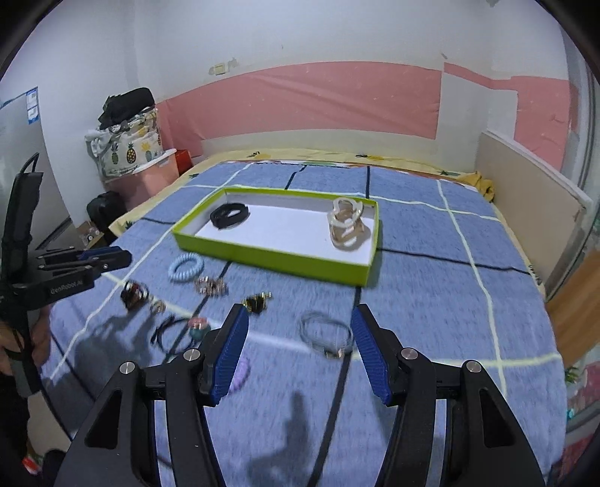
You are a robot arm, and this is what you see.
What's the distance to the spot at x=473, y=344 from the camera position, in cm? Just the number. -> 17.2
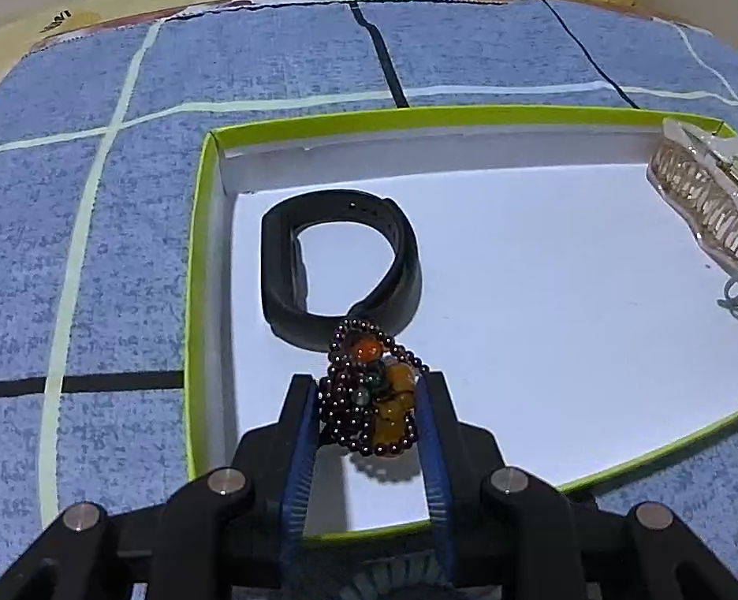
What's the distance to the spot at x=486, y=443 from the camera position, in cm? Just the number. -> 9.1
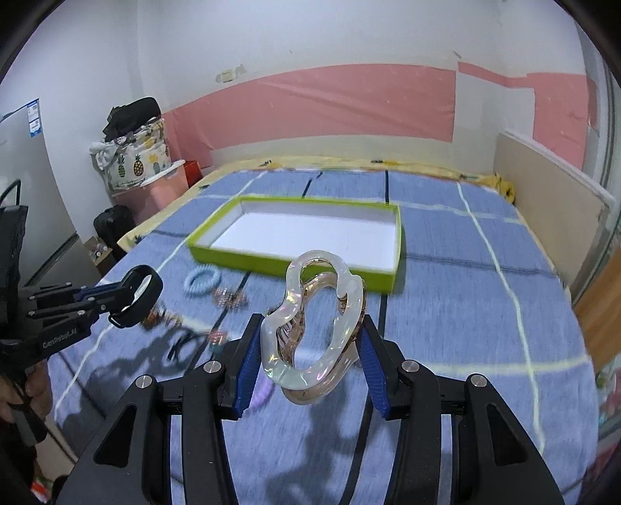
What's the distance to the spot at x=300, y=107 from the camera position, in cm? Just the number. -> 127.6
